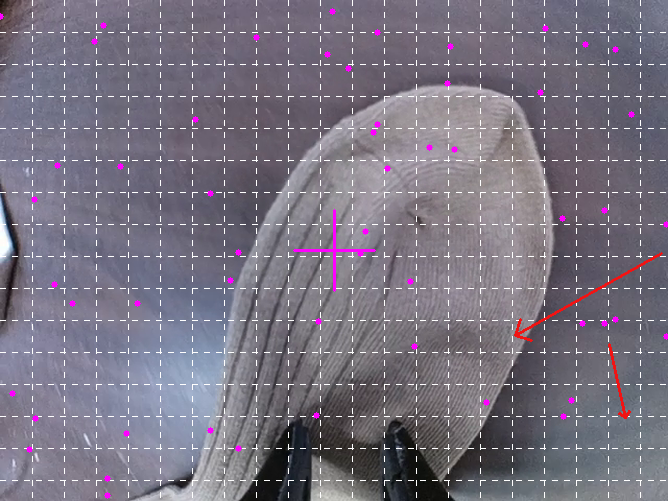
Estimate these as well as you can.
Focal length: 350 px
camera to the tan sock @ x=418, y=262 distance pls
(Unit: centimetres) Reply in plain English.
The distance from the camera to the tan sock @ x=418, y=262 comes out to 8.9 centimeters.
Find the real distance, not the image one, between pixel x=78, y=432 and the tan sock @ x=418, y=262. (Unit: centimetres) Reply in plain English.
The vector from pixel x=78, y=432 to the tan sock @ x=418, y=262 has a length of 16.9 centimeters.
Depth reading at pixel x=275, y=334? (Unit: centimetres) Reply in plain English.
As far as I can tell, pixel x=275, y=334 is 9.5 centimeters from the camera.
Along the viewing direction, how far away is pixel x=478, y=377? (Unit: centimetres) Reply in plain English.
From where the picture was taken, pixel x=478, y=377 is about 8.7 centimeters away.
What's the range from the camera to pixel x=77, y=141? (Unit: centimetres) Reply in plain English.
Looking through the camera, pixel x=77, y=141 is about 10.9 centimeters away.
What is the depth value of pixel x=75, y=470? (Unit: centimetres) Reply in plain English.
In this image, the depth of pixel x=75, y=470 is roughly 12.4 centimeters.
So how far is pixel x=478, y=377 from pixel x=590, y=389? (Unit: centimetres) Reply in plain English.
Between pixel x=478, y=377 and pixel x=590, y=389, the distance is 3.9 centimeters.
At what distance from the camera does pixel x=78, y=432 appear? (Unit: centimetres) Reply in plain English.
The distance from the camera to pixel x=78, y=432 is 12.0 centimeters.
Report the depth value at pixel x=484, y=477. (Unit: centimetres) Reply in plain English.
Looking through the camera, pixel x=484, y=477 is about 9.0 centimeters away.
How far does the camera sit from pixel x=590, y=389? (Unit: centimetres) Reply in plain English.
Measured from the camera, pixel x=590, y=389 is 8.3 centimeters away.
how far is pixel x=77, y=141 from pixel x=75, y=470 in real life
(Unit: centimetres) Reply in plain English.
Pixel x=75, y=470 and pixel x=77, y=141 are 16.4 centimeters apart.
